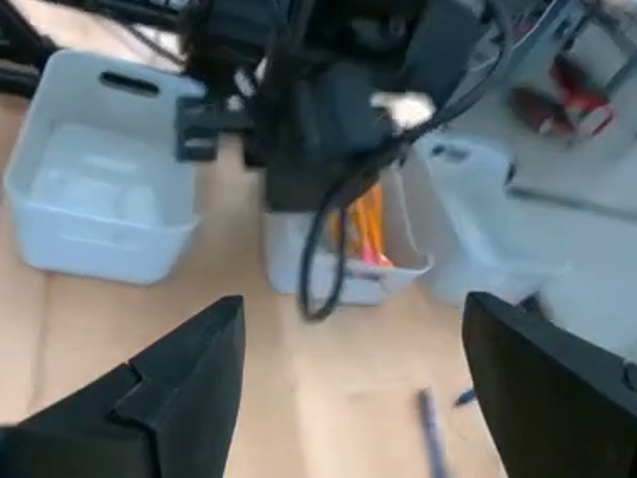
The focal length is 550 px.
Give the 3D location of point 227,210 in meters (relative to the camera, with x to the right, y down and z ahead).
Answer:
(-0.092, -0.029, 0.540)

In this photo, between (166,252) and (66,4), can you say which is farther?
(66,4)

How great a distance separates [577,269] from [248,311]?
221.3 cm

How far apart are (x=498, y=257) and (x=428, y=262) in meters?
0.195

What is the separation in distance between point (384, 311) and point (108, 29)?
47.4cm

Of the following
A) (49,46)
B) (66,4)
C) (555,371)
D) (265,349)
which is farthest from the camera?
(66,4)

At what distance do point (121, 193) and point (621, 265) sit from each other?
2570mm

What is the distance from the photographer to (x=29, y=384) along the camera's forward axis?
359 mm

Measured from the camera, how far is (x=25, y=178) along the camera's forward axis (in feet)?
1.360

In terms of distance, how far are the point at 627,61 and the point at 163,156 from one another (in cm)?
373.5

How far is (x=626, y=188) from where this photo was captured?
3.095 m

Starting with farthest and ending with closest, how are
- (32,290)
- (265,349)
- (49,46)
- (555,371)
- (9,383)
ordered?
(49,46)
(265,349)
(32,290)
(9,383)
(555,371)

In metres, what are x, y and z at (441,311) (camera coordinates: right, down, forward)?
(0.128, 0.075, 0.575)

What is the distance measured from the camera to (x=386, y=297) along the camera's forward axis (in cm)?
50.8

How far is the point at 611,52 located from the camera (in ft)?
12.423

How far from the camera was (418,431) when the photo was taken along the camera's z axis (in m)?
0.466

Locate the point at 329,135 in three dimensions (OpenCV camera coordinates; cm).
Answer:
(0.6, -5.7, 29.6)

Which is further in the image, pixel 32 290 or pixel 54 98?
pixel 54 98

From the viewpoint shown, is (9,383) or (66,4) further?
(66,4)

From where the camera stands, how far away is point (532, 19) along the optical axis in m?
3.313

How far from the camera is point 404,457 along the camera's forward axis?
0.446 meters

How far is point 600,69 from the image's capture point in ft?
12.323

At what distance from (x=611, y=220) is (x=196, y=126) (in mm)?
2846
